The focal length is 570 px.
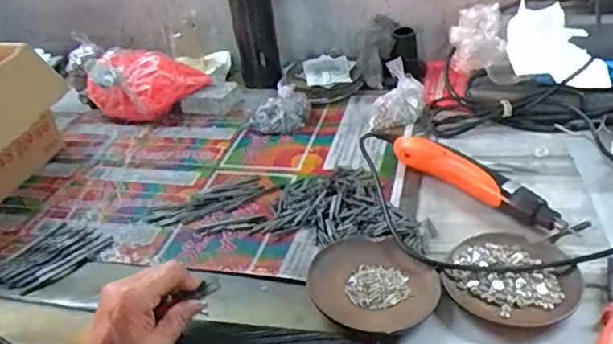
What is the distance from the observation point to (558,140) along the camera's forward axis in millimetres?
707

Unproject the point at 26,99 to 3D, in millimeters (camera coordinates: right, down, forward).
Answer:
(-320, -83, 646)

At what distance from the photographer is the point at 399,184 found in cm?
66.1

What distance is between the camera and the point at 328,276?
52.4cm

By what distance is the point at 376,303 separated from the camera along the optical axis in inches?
19.58

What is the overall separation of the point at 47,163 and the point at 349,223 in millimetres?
429

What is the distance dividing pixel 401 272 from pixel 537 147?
285 millimetres

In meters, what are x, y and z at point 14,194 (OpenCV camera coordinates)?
(-0.364, 0.029, 0.706)

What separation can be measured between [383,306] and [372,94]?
43.2cm

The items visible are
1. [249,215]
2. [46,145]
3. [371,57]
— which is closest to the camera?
[249,215]

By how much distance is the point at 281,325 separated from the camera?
0.485 metres

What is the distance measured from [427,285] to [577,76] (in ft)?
1.239

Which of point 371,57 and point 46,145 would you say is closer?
point 46,145

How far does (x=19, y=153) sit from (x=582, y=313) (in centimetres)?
65.3

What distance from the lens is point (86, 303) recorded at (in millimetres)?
533

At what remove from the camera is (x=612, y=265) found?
51.2 cm

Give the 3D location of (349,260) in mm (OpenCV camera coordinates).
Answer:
(41, 84, 533)

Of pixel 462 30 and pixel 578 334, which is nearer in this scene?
pixel 578 334

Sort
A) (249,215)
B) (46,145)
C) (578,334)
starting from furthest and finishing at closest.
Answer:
(46,145)
(249,215)
(578,334)

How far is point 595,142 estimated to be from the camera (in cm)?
68.2

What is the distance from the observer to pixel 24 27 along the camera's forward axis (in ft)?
3.258

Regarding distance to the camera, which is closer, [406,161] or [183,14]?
[406,161]

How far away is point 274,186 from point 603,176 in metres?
0.371
